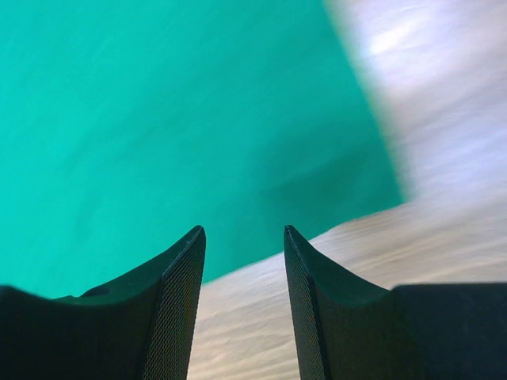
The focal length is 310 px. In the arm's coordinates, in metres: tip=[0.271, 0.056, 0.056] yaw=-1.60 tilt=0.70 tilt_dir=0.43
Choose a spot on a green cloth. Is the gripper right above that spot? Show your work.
Green cloth: pixel (159, 118)
Where the gripper would land: (271, 206)
Offset right in the picture ≈ -0.073 m
Offset up in the picture ≈ 0.053 m
Picture right, in the arm's axes = (cos(yaw), sin(yaw)) = (cos(-1.60), sin(-1.60)) = (-0.029, -1.000)
Picture up, in the arm's axes = (-sin(yaw), cos(yaw)) = (1.000, -0.029)
Move = offset right × picture right + offset up × picture up = -0.073 × (-0.029, -1.000) + 0.053 × (1.000, -0.029) = (0.055, 0.071) m
New position = tip + move = (0.271, 0.056) + (0.055, 0.071) = (0.326, 0.127) m
Length of the move = √(0.055² + 0.071²) = 0.090 m
Lined up (within 0.02 m)? 0.090 ≥ 0.02, so no
